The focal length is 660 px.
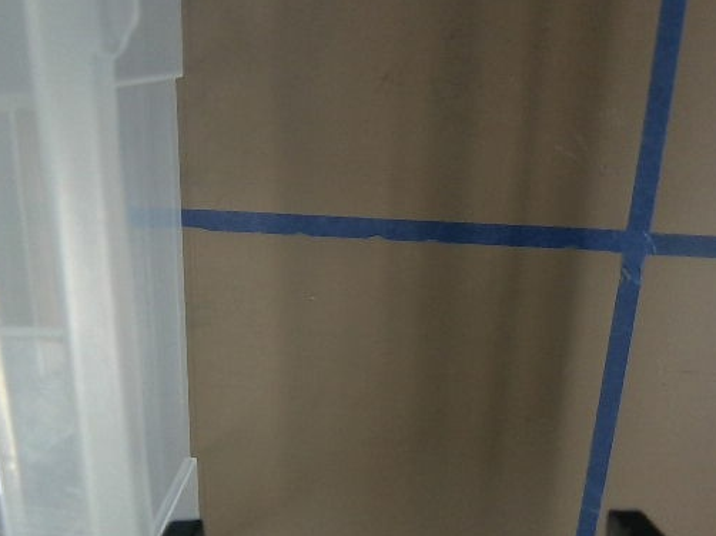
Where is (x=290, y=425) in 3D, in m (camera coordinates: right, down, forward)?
(-0.035, 0.080, 0.334)

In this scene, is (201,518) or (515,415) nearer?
(515,415)

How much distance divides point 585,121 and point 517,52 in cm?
4.1

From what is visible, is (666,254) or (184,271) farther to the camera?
(184,271)

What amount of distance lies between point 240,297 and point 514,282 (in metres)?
0.129

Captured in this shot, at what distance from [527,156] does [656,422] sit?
0.144 metres

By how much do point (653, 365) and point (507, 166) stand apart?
0.118m

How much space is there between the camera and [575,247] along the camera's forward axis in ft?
0.968

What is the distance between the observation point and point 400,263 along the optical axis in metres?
0.305

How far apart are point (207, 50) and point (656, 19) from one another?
18.5 cm

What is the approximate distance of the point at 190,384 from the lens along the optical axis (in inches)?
13.06

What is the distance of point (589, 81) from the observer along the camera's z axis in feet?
0.903

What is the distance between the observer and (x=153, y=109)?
291 mm

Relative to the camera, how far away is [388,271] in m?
0.307

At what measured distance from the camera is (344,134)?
0.954 feet

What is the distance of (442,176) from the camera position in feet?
0.957

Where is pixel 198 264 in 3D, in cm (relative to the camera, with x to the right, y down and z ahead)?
(-7.6, -0.2, 31.4)

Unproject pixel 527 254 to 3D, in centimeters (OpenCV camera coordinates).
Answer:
(7.6, -0.6, 29.8)

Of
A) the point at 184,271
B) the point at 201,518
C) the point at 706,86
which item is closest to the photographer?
the point at 706,86

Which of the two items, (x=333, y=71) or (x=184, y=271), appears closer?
(x=333, y=71)

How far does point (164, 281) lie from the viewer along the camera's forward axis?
31.4cm

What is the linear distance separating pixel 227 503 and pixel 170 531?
226 mm

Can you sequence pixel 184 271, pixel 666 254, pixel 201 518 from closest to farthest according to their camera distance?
pixel 666 254
pixel 184 271
pixel 201 518
